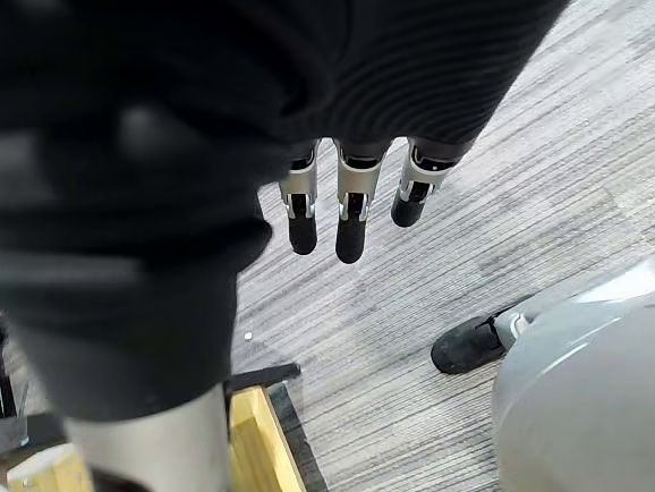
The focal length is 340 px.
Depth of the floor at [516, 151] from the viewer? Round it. Approximately 20 inches.
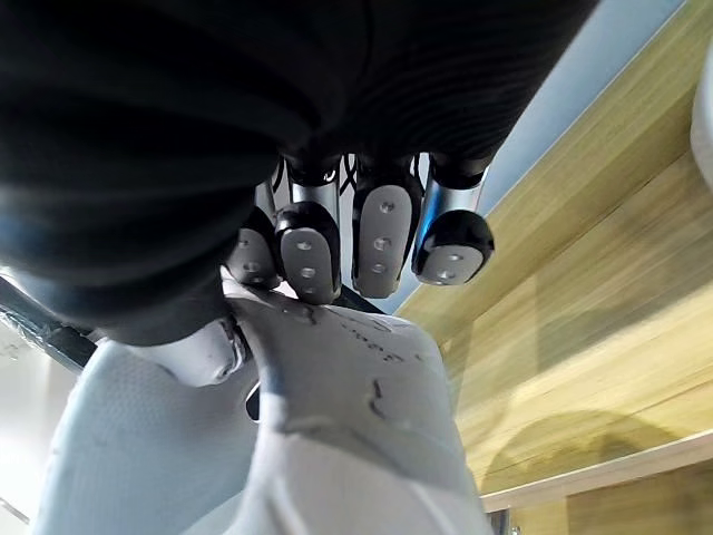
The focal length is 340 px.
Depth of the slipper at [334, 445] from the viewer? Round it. Approximately 3 inches.
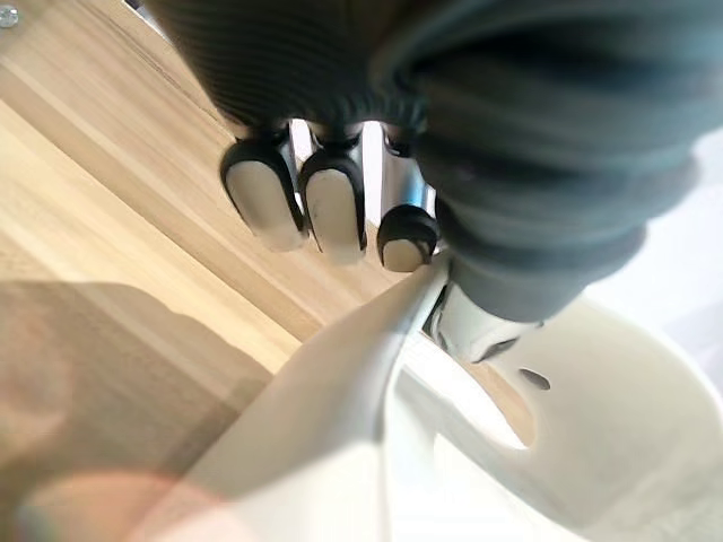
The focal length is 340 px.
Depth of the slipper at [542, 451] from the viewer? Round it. Approximately 6 inches.
